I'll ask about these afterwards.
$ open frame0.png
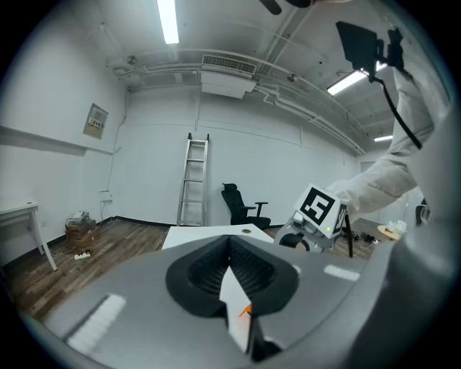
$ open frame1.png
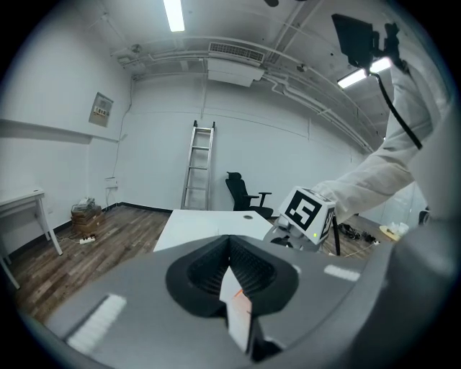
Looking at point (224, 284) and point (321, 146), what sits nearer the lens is point (224, 284).
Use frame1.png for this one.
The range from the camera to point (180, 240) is 0.40 m.
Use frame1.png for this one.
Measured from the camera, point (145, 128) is 1.60 m away.
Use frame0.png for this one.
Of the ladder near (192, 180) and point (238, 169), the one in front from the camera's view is the ladder near (192, 180).
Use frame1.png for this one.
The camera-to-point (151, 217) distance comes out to 1.67 m.
